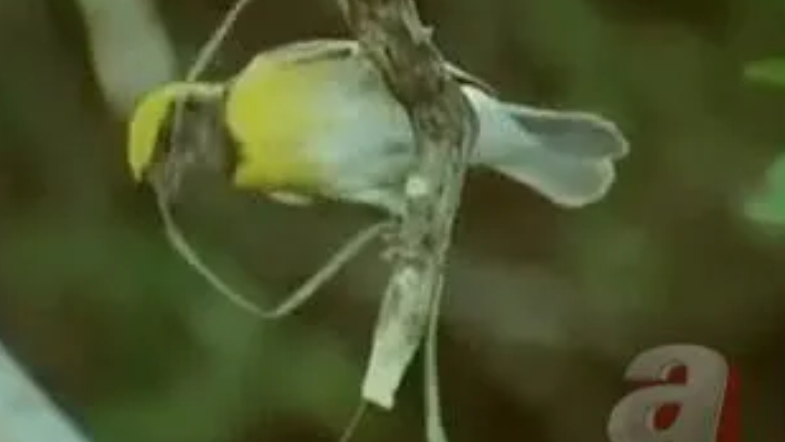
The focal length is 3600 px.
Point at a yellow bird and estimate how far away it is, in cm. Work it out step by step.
Pixel: (356, 133)
Endpoints: (133, 118), (626, 153)
Span in pixels = sqrt((626 - 133)^2 + (153 - 118)^2) = 494 px
Physical span: about 13.7 cm
Distance = focal length * physical span / span in pixels = 3600 * 13.7 / 494 = 99.8 cm
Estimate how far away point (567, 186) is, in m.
1.085
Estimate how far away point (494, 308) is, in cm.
144.3
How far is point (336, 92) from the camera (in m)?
0.980
